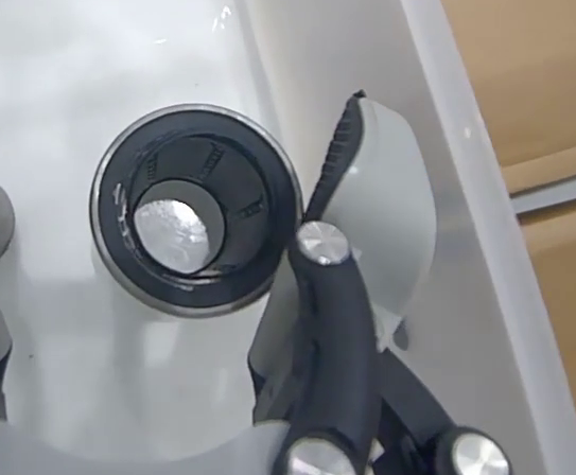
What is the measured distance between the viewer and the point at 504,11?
225 mm

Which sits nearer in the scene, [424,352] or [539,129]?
[424,352]

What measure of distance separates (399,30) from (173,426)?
0.148m

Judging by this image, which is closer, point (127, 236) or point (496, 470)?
point (496, 470)

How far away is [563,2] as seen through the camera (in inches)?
9.14

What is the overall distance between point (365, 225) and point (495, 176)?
2.9 centimetres

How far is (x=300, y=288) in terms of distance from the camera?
88mm

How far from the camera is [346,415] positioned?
7.5 cm

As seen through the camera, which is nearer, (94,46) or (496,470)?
(496,470)

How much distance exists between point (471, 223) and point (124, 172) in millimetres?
75

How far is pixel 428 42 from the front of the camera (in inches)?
4.25

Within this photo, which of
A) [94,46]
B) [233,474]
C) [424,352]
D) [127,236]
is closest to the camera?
[233,474]

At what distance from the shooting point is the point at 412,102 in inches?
4.55

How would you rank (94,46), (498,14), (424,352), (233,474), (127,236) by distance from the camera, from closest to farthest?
(233,474) < (127,236) < (424,352) < (94,46) < (498,14)

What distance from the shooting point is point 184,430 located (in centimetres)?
18.7

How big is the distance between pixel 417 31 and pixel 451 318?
0.062 meters

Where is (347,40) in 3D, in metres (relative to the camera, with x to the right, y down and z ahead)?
(0.016, -0.051, 0.135)

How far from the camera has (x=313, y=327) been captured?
0.272 feet

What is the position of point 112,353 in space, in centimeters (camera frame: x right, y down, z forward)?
(-6.2, 4.2, 18.2)

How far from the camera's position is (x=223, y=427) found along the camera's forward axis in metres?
0.191

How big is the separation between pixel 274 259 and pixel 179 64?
0.343 ft

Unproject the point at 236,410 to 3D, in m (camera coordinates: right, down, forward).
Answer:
(-0.020, 0.060, 0.192)
